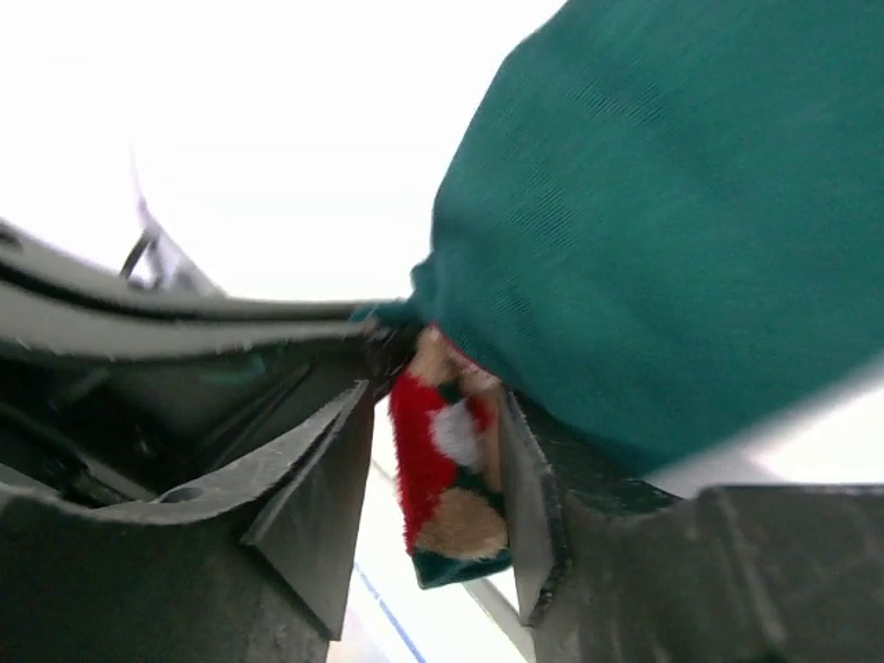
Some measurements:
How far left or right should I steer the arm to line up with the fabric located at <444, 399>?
Right: 0.003 m.
